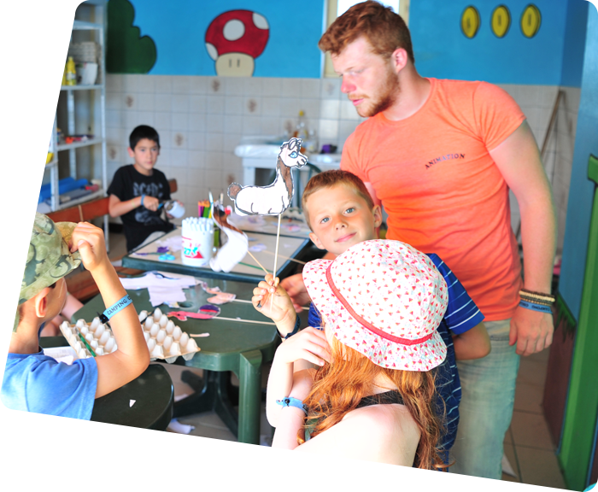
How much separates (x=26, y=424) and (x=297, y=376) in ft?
1.68

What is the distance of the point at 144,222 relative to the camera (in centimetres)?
327

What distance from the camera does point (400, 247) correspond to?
0.99m

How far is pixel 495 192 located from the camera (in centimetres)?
151

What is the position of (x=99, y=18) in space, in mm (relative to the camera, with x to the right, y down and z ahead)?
(-1888, -2155, 5082)

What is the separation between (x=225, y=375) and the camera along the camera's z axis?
2439mm

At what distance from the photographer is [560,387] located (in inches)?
91.5

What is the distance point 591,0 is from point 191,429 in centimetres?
236

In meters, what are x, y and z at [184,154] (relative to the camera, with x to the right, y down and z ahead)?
(-1.12, -0.91, 5.29)

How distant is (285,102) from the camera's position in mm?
4926

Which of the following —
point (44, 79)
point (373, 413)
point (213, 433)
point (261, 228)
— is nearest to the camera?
point (373, 413)

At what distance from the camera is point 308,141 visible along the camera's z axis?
475 cm

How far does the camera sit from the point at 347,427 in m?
0.94

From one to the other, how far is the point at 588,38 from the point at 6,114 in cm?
389

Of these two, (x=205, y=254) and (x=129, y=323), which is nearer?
(x=129, y=323)

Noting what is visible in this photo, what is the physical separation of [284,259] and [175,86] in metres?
3.48

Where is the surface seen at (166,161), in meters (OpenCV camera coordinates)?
(-1.32, -0.85, 5.36)

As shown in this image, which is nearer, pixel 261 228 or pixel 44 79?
pixel 261 228

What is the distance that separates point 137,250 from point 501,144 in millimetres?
1509

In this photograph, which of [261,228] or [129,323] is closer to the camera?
[129,323]

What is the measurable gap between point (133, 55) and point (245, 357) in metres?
4.54

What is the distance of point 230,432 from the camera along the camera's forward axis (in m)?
2.35

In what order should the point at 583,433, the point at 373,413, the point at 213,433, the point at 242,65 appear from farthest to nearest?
the point at 242,65, the point at 213,433, the point at 583,433, the point at 373,413
